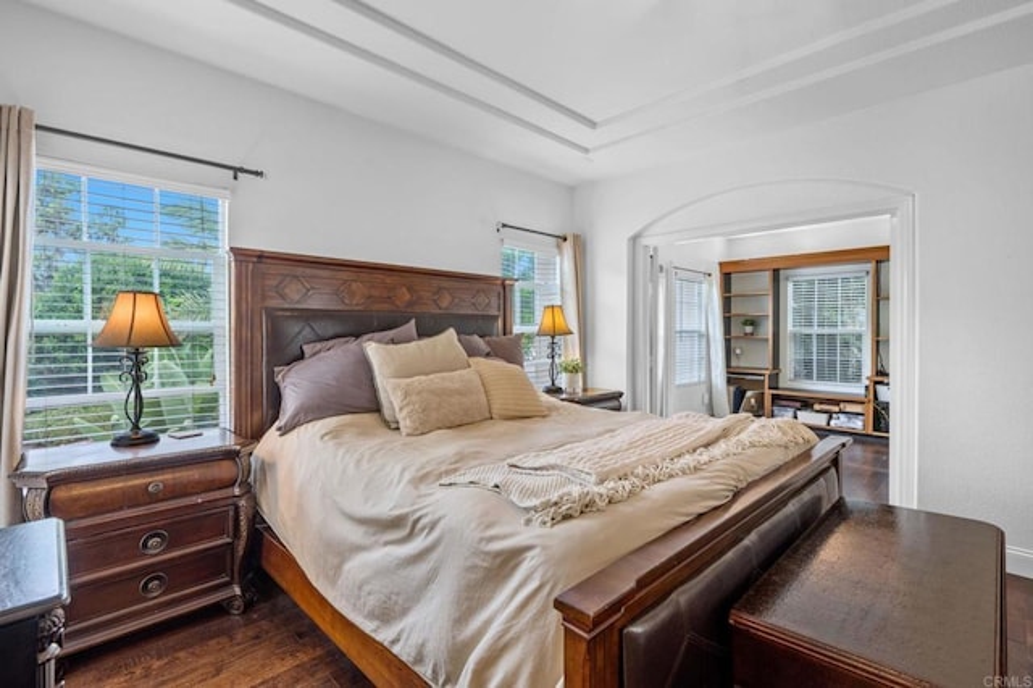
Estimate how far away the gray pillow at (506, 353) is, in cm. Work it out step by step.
Endpoints: (483, 340), (522, 340)
Physical span ≈ 27.1 cm
Span in pixels = 522 − 483 = 39 px
Focal length ≈ 510 px
Distance = focal length × physical span / span in pixels = 510 × 27.1 / 39 = 354.4 cm
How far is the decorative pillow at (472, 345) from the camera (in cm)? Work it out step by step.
Endpoints: (458, 334), (490, 355)
Physical span ≈ 25.0 cm
Span in pixels = √((490 − 458)² + (355 − 334)²) = 38 px
Distance = focal length × physical span / span in pixels = 510 × 25.0 / 38 = 335.5 cm
